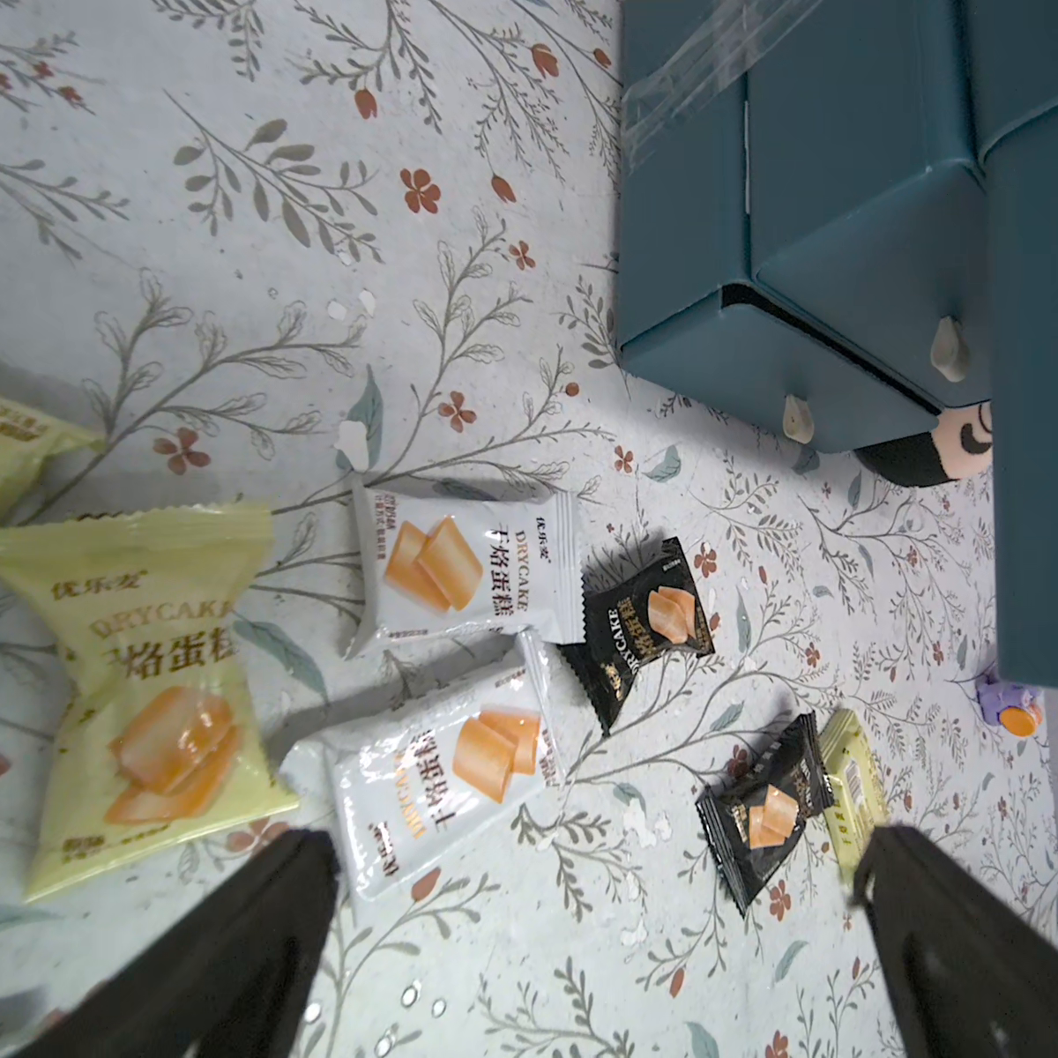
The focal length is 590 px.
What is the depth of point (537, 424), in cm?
24.3
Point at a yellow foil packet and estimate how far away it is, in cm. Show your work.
Pixel: (136, 585)
Endpoints: (121, 515), (168, 846)
Size in pixels = sqrt((168 - 121)^2 + (846 - 515)^2) = 334 px
Real size ≈ 7.1 cm
Depth = focal length * real size / size in pixels = 590 * 7.1 / 334 = 12.5 cm
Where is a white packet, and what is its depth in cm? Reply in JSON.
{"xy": [465, 563], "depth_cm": 19.9}
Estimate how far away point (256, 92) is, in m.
0.187
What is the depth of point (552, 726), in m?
0.222
